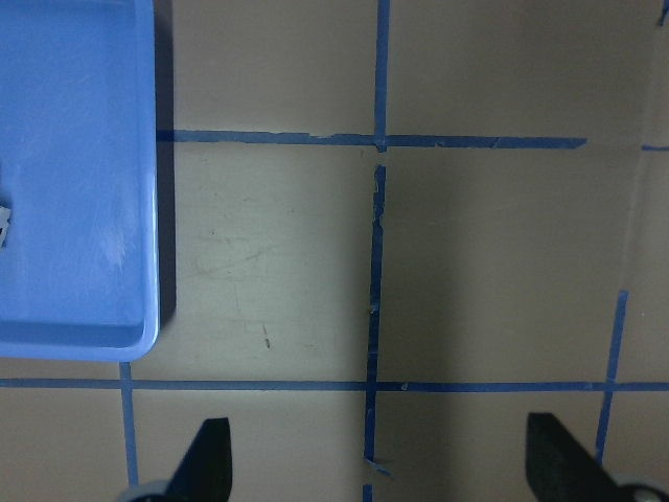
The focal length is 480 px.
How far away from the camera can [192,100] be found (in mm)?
420

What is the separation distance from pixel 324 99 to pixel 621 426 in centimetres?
44.2

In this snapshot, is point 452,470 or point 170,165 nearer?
point 170,165

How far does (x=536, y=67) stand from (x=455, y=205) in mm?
136

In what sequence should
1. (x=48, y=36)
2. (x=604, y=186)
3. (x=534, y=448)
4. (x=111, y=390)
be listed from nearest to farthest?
1. (x=534, y=448)
2. (x=48, y=36)
3. (x=604, y=186)
4. (x=111, y=390)

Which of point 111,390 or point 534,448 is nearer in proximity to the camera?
point 534,448

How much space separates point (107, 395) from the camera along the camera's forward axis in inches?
18.80

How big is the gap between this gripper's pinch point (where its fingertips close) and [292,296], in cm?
30.5

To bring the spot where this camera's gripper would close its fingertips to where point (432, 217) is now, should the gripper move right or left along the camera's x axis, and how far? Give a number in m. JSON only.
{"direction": "right", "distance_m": 0.075}

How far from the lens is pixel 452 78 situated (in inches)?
16.56

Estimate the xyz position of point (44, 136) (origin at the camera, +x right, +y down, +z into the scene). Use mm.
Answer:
(-256, -102, 423)

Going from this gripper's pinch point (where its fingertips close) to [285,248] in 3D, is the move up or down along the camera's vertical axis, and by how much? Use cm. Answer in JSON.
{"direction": "up", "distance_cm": 6.2}

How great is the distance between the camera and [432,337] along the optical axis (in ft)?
1.549

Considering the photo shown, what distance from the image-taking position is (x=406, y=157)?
1.425 feet

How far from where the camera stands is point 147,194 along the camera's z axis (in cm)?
40.8

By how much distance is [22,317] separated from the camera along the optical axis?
45.6 centimetres

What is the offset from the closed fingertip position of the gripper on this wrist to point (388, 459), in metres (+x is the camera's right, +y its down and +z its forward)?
(0.040, 0.156, 0.340)

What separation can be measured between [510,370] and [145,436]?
371 mm

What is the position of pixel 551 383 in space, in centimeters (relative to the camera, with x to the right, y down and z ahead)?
(21.5, 13.1, 48.6)

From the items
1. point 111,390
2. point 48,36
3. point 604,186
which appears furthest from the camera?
point 111,390

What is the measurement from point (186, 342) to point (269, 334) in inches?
3.15

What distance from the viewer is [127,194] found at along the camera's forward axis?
17.14 inches

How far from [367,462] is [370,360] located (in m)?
0.114

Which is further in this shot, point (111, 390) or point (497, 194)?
point (111, 390)

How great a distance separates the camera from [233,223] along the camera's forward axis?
444mm

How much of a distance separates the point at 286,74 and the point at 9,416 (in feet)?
1.407

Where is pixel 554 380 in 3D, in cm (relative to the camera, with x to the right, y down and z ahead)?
(21.7, 12.7, 48.5)
